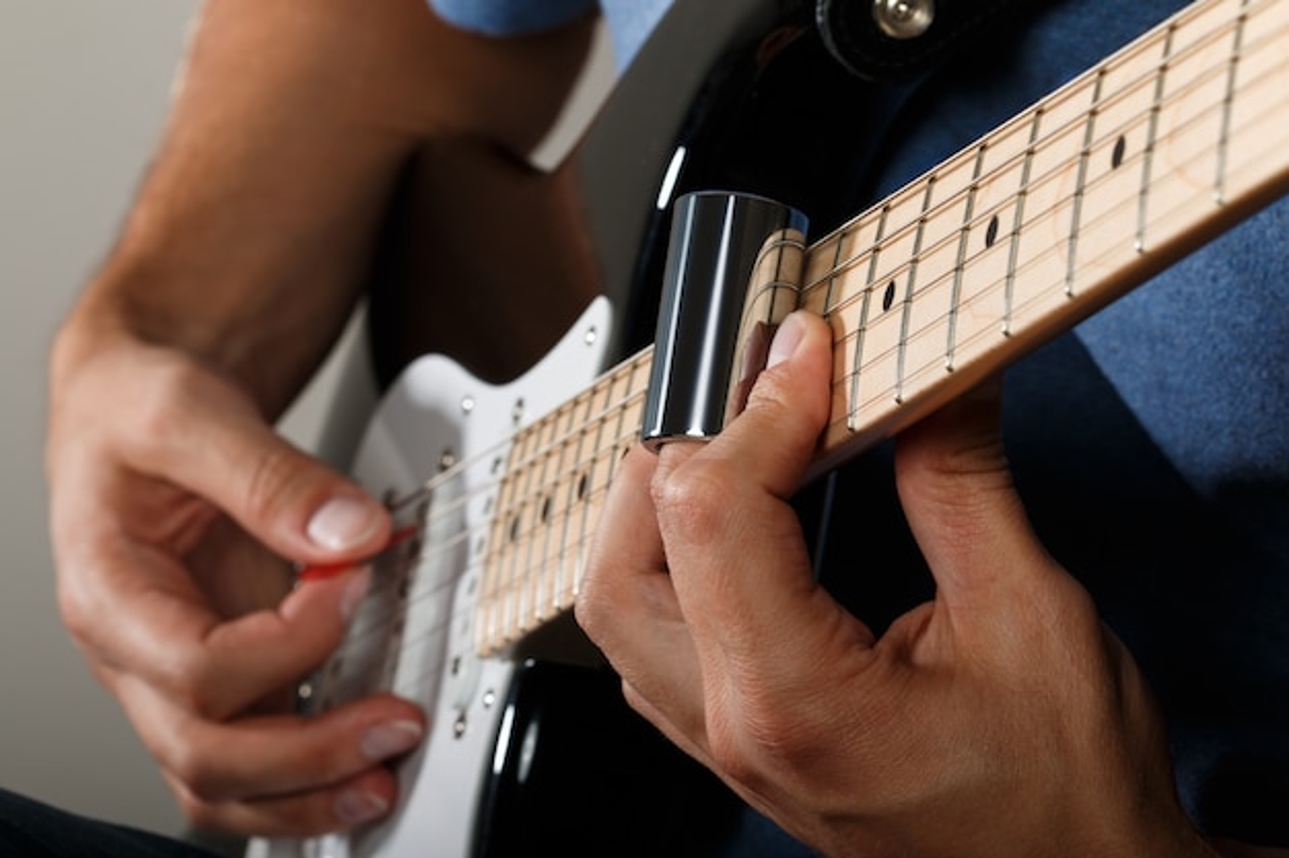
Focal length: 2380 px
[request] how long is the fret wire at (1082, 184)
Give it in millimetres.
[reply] 44 mm
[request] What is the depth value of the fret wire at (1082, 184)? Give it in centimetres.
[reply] 46 cm
